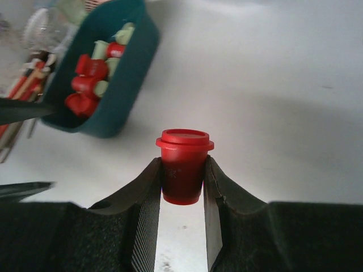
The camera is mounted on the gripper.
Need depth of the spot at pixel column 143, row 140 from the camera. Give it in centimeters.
I'd say 32.6 cm.
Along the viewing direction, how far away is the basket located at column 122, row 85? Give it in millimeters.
Roughly 325 mm from the viewpoint.
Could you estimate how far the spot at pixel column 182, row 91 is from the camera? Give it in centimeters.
32.3 cm, roughly.
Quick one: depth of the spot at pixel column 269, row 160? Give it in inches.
Around 9.1 in.
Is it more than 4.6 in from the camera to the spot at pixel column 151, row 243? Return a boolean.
false
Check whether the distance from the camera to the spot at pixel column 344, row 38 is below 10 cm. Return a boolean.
false
